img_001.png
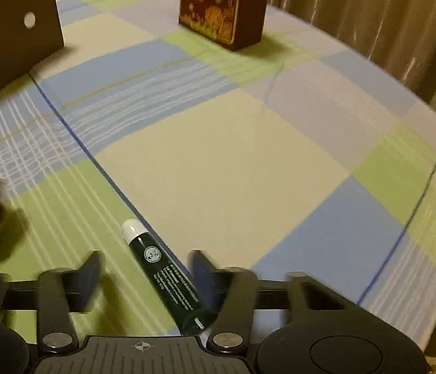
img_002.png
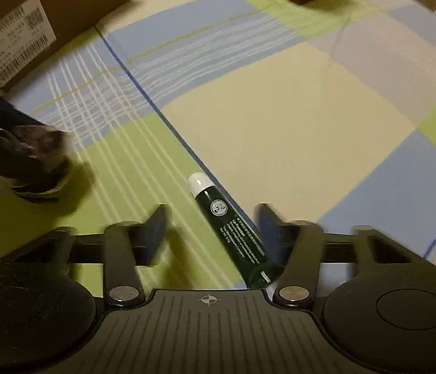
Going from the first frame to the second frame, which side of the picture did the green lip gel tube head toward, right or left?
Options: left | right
right
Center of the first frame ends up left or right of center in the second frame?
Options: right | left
right
